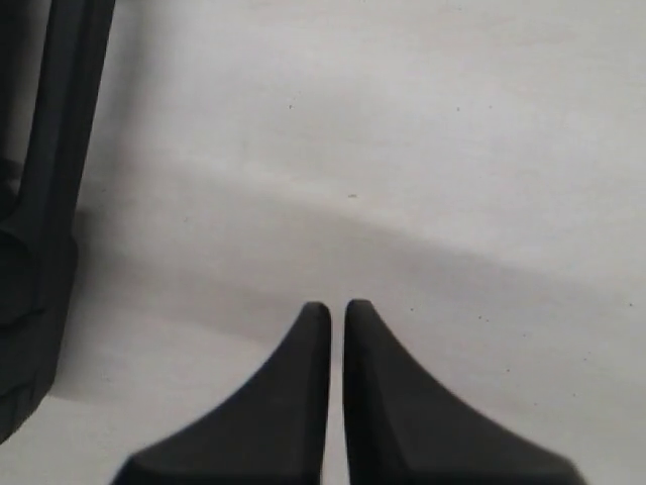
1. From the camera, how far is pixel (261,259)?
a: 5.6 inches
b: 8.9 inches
b
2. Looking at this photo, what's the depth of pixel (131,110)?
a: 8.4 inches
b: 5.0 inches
a
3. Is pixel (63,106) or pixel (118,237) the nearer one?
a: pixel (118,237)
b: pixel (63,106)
b
